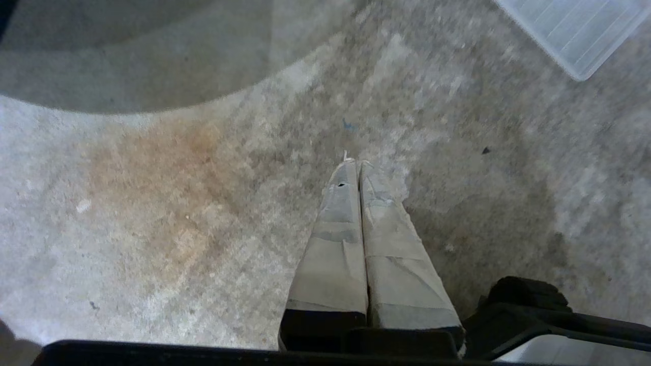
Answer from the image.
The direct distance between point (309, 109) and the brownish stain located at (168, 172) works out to 25.6 cm.
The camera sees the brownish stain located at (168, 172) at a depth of 54.4 cm.
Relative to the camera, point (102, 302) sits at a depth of 55.3 cm.
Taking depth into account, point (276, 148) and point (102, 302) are 39.4 cm apart.
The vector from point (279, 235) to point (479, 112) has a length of 39.3 cm.
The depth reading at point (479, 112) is 54.9 cm.
